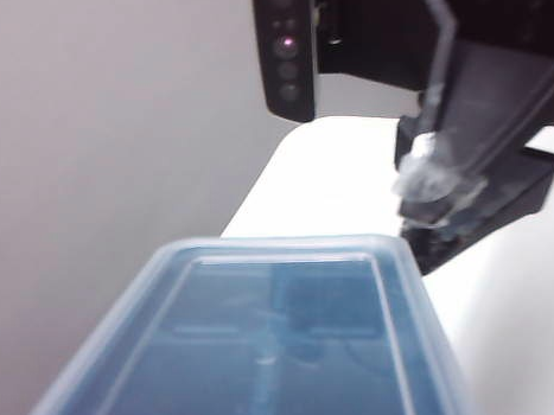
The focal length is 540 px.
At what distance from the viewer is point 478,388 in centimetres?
30.4

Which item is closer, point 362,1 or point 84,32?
point 362,1

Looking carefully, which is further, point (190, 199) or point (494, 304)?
point (190, 199)

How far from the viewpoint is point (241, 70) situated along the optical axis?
36.79 inches

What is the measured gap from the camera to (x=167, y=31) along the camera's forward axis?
0.80 meters

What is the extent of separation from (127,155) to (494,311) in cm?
57.7

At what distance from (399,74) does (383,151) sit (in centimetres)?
31.6

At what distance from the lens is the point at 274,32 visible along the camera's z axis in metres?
0.21

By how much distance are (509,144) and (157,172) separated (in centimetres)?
71.1

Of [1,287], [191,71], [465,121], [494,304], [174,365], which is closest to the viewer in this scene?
[174,365]

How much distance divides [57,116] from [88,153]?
62 mm

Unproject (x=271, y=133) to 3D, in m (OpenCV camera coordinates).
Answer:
(-0.011, -0.140, 1.031)

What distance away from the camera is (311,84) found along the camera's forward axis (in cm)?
22.4

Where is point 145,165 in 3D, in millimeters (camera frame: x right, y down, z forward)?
(-191, -61, 804)

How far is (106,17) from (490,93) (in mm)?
656

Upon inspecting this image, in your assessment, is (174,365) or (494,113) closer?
(174,365)

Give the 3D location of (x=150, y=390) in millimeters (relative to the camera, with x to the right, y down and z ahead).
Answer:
(-28, 41, 121)

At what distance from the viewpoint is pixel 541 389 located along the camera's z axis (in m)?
0.29

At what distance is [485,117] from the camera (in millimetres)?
155

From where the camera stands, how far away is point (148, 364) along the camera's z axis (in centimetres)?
12.8

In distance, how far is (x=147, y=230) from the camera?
829 millimetres

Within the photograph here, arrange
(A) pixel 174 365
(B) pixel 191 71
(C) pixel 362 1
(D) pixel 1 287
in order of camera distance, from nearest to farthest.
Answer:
1. (A) pixel 174 365
2. (C) pixel 362 1
3. (D) pixel 1 287
4. (B) pixel 191 71

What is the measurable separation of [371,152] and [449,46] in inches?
14.00
